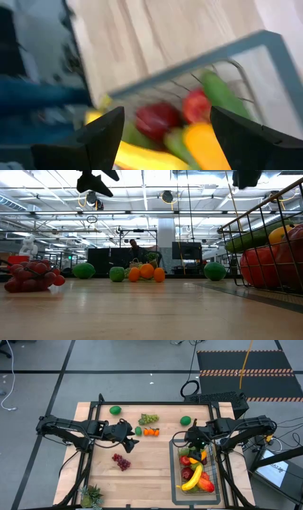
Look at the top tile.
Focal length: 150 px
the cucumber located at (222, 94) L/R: right
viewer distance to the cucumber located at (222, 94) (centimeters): 19.3
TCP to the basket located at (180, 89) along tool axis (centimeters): 20.4
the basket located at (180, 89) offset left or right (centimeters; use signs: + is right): 4.8
